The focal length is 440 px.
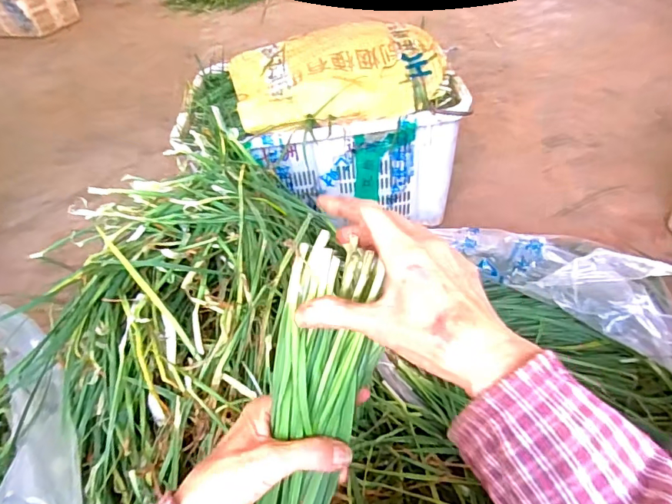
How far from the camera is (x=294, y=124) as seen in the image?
38.02 inches

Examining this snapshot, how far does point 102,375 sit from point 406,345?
1.738 feet

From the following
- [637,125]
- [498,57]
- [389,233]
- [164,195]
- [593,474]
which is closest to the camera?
[593,474]

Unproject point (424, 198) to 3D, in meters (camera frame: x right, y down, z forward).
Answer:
(0.233, -0.142, 1.178)

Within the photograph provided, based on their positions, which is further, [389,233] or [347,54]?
[347,54]

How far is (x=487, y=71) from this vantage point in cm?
219.7

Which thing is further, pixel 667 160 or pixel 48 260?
pixel 667 160

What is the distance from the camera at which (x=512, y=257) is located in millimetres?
908

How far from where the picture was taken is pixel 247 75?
1122mm

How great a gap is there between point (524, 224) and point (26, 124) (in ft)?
6.09

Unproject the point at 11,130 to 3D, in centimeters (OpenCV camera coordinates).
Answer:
(-122.5, -45.8, 168.0)

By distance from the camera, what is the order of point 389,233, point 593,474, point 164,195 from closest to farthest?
point 593,474
point 389,233
point 164,195

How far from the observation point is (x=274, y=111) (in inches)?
37.46

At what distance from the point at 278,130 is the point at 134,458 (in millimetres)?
676

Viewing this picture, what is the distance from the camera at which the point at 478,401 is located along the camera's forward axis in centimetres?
23.7

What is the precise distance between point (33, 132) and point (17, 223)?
461 millimetres

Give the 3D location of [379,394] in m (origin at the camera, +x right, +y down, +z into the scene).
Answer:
(0.073, 0.240, 0.747)

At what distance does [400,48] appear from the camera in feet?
3.38

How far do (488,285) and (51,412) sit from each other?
2.564ft

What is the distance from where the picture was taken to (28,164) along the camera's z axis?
66.38 inches

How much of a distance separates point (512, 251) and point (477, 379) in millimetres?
728

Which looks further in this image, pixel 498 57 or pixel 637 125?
pixel 498 57

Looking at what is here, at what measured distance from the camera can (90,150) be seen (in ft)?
5.70
